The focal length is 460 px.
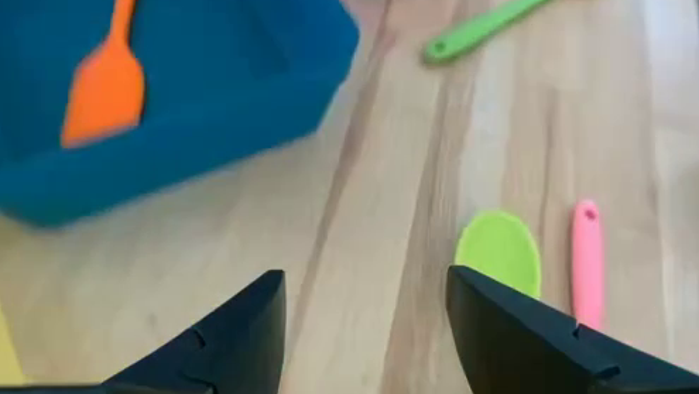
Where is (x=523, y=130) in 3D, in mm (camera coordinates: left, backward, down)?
(-106, -287, -40)

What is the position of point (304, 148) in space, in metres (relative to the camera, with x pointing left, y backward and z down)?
(0.025, -0.253, -0.026)

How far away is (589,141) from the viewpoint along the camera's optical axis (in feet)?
0.962

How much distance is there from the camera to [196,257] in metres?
0.215

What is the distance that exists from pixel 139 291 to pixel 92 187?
0.051 meters

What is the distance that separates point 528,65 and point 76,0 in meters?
0.294

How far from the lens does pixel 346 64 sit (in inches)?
8.15

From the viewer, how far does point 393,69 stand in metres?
0.291

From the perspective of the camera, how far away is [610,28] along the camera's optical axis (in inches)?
13.70

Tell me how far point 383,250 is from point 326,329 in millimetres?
50

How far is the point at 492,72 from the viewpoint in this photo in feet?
1.003

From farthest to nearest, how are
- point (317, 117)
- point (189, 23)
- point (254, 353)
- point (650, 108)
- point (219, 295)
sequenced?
point (650, 108), point (189, 23), point (317, 117), point (219, 295), point (254, 353)

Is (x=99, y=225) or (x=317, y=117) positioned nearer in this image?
(x=99, y=225)

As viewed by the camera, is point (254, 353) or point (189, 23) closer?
point (254, 353)

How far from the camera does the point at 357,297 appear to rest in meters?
0.221

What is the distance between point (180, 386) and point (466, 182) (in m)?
0.226

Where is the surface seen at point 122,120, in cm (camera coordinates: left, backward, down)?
(12.2, -23.7, -4.1)

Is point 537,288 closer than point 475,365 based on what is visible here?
No

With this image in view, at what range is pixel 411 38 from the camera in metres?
0.307

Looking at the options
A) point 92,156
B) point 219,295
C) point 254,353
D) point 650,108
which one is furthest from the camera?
point 650,108

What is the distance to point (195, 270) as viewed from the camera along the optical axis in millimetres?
212

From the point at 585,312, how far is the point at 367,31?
0.209 meters

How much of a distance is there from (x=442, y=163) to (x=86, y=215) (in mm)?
189
